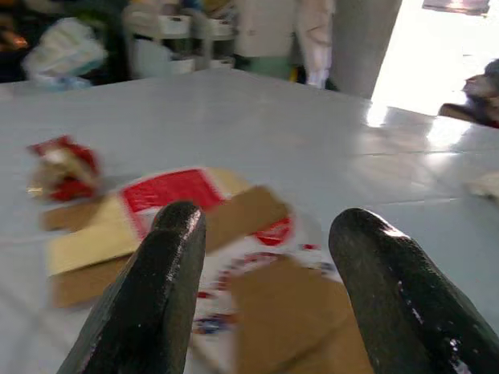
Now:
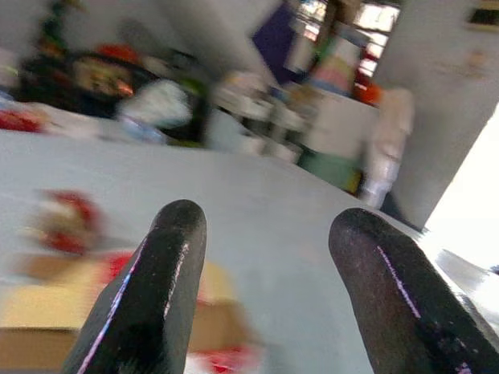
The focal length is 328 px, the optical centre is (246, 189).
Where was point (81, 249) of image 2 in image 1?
[93, 191]
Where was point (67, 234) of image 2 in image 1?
[74, 181]
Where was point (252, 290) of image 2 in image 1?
[261, 182]
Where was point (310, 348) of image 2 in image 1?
[329, 209]
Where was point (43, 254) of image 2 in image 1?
[61, 207]
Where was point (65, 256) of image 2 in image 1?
[81, 202]
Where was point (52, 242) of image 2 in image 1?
[63, 193]
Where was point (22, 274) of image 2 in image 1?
[54, 229]
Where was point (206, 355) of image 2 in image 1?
[255, 234]
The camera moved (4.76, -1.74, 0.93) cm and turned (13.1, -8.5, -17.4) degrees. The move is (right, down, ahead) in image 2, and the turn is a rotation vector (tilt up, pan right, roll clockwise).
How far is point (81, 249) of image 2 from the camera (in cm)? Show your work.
Same point in image 1: (93, 191)
Lens distortion: small
Without the rotation = (93, 191) rotated by (-13.1, 8.5, 17.4) degrees = (142, 227)
Shift in x = 142 - 81 = 61 px
Pixels from centre = 142 - 246 = -104 px
Depth = (focal length × move right - pixels from centre × move ahead) / shift = (328 × 4.76 - (-104) × 0.93) / 61 = (1561.28 - (-96.72)) / 61 = 1658 / 61 = 27.2 cm
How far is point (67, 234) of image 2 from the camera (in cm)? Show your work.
Same point in image 1: (74, 181)
Lens distortion: small
Without the rotation = (74, 181) rotated by (-13.1, 8.5, 17.4) degrees = (129, 212)
Shift in x = 129 - 67 = 62 px
Pixels from centre = 129 - 246 = -117 px
Depth = (focal length × move right - pixels from centre × move ahead) / shift = (328 × 4.76 - (-117) × 0.93) / 62 = (1561.28 - (-108.81)) / 62 = 1670.09 / 62 = 26.9 cm
